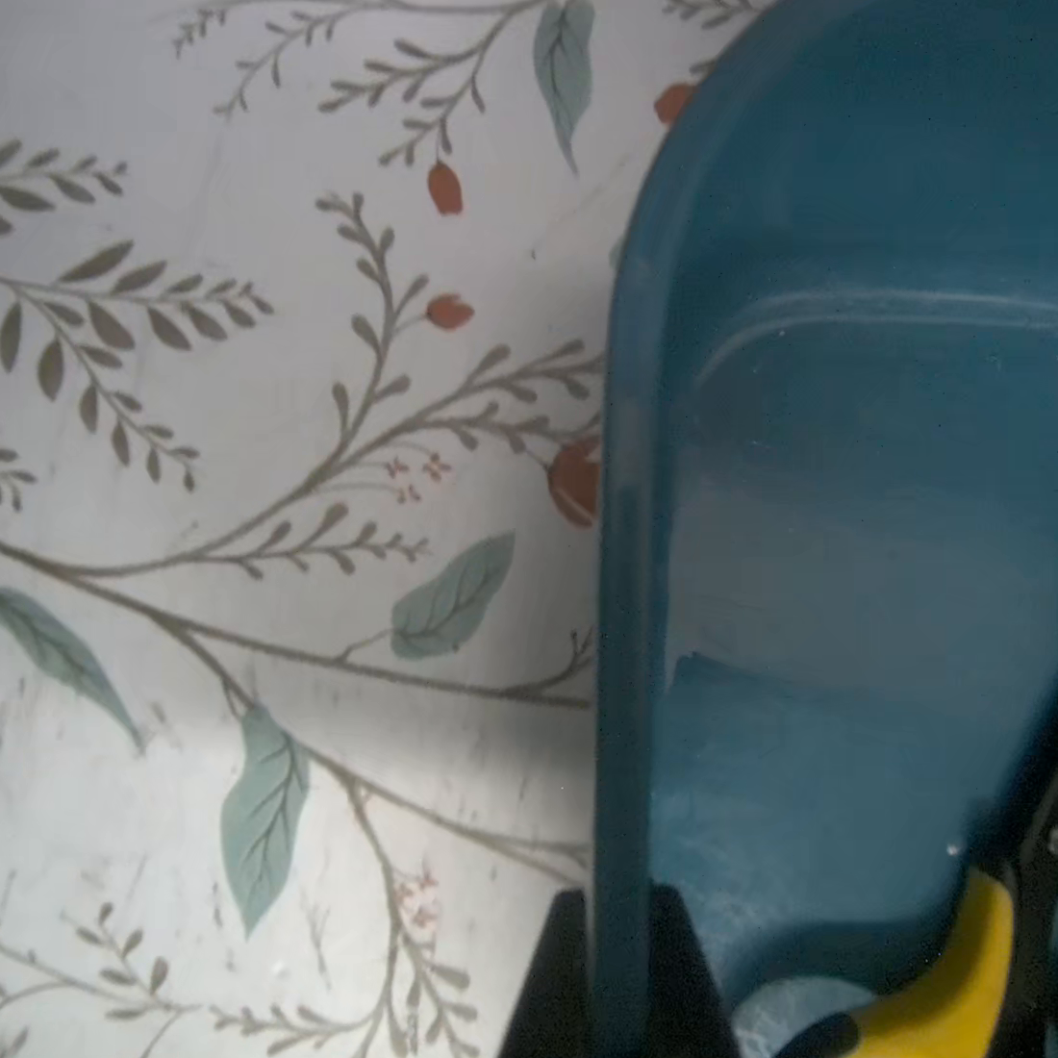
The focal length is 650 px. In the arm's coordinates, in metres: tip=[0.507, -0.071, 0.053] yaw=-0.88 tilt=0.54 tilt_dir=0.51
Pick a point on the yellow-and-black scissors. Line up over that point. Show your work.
Yellow-and-black scissors: at (957, 1029)
Spot straight below the gripper: (607, 919)
Gap right in the picture ≈ 0.071 m
Gap up in the picture ≈ -0.034 m
Picture right, in the arm's axes = (cos(yaw), sin(yaw)) = (cos(-0.88), sin(-0.88)) = (0.637, -0.771)
Picture up, in the arm's axes = (-sin(yaw), cos(yaw)) = (0.771, 0.637)
Move = gap right × picture right + gap up × picture up = 0.071 × (0.637, -0.771) + (-0.034) × (0.771, 0.637) = (0.019, -0.076) m
Target = tip + move = (0.507, -0.071) + (0.019, -0.076) = (0.526, -0.147) m
Distance to move = √(0.019² + (-0.076)²) = 0.078 m
Already lined up (within 0.02 m)? 0.078 ≥ 0.02, so no
